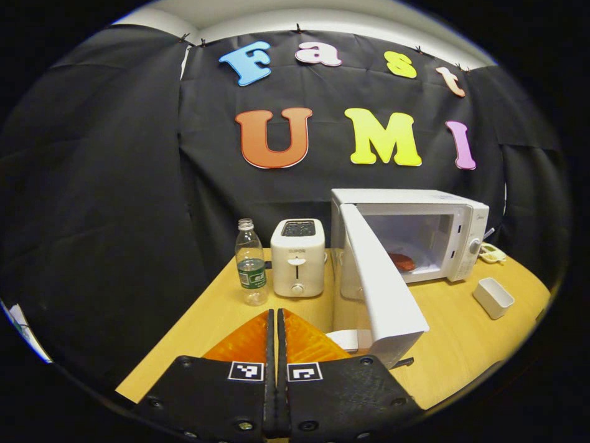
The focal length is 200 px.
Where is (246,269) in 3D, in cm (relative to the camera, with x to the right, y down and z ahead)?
(-9.3, 10.5, 36.5)

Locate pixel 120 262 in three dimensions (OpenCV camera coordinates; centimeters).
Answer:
(-55.0, 14.8, 43.7)

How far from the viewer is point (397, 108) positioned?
0.676m

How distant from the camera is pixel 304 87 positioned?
0.662 metres

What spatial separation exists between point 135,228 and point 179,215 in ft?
0.610

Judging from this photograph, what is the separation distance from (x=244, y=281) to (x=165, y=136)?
63.5cm

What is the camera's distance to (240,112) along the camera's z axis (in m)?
0.664

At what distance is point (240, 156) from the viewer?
69.8 centimetres

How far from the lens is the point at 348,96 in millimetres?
675

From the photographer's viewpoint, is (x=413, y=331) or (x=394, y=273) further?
(x=394, y=273)

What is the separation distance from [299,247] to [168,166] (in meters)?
0.574

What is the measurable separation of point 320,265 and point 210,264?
0.576 m

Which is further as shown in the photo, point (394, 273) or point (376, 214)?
point (376, 214)

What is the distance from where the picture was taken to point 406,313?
9.3cm

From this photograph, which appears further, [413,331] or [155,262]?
[155,262]

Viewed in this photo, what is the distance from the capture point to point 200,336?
285 millimetres

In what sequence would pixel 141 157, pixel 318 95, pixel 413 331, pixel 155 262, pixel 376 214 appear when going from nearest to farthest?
pixel 413 331 → pixel 376 214 → pixel 141 157 → pixel 155 262 → pixel 318 95

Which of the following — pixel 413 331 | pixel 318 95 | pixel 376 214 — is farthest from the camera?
pixel 318 95

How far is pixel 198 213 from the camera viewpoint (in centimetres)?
72.0

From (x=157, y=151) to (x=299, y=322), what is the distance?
2.379 feet

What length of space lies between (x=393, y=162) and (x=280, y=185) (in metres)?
0.492

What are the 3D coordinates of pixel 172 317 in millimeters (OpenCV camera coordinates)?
(-486, 440, 600)

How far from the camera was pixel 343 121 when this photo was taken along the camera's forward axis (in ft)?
2.306
